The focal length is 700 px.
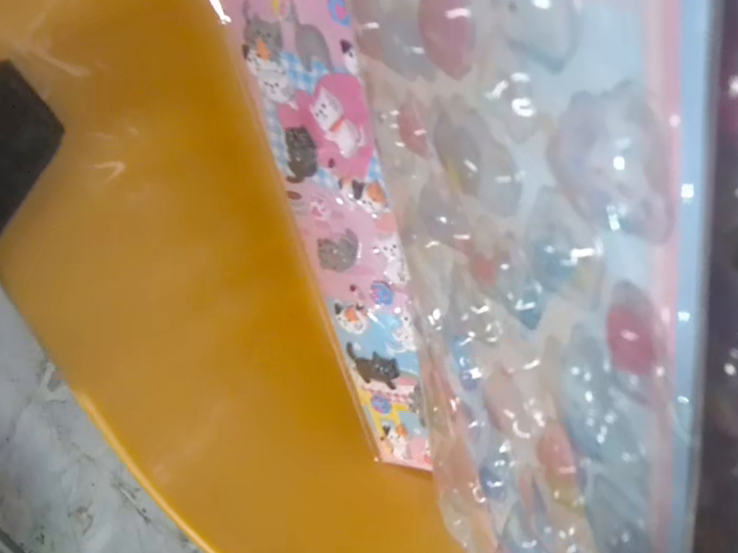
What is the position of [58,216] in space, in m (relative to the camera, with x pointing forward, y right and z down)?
(0.171, -0.058, -0.011)

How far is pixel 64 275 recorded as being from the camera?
0.174m

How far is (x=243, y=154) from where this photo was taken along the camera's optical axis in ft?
0.602

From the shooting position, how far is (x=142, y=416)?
0.190m

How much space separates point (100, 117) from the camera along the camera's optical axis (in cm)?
17.0

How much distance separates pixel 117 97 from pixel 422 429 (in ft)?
0.316

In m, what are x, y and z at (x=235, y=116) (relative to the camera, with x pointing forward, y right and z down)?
(0.180, -0.027, -0.034)

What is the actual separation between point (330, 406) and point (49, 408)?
0.865 feet

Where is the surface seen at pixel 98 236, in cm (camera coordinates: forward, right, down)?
(17.6, -5.2, -0.8)

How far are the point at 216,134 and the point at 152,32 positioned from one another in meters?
0.023

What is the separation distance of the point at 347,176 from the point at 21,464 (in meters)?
0.347

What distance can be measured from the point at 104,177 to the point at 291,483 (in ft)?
0.265

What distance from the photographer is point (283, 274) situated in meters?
0.194

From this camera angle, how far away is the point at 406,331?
0.173 m

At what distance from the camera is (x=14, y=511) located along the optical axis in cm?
45.4

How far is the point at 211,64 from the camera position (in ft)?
0.575

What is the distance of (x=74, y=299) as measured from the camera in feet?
0.578
